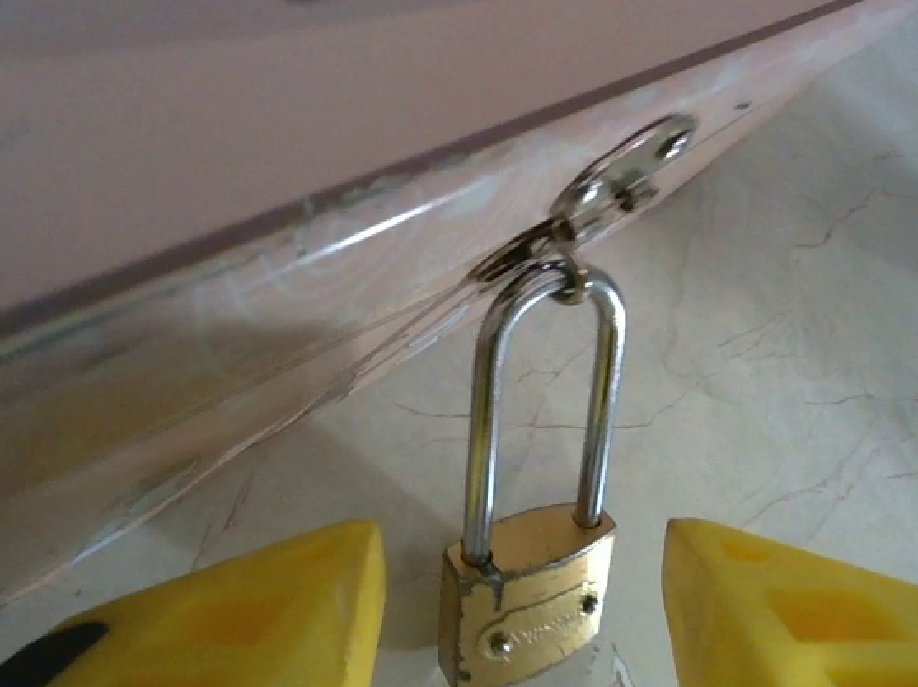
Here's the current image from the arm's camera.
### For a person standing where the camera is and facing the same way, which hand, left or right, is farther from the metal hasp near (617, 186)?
Left

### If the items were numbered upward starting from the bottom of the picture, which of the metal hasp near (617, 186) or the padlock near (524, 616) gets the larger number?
The metal hasp

